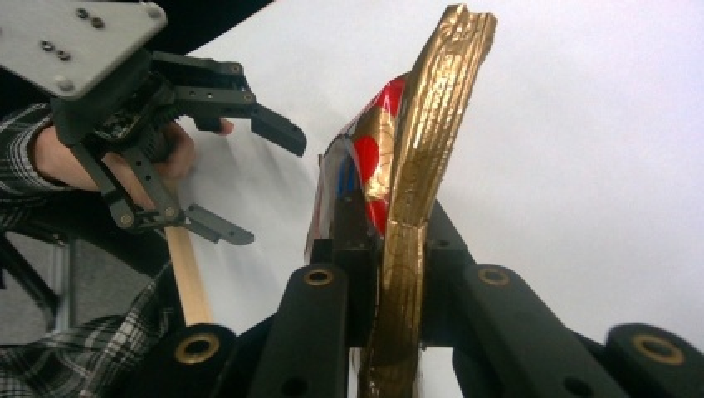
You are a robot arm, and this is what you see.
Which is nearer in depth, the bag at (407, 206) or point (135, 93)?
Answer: Looks like the bag at (407, 206).
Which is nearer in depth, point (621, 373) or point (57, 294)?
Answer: Looks like point (621, 373).
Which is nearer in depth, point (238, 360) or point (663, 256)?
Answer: Looks like point (238, 360).
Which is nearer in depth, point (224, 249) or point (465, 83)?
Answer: Looks like point (465, 83).
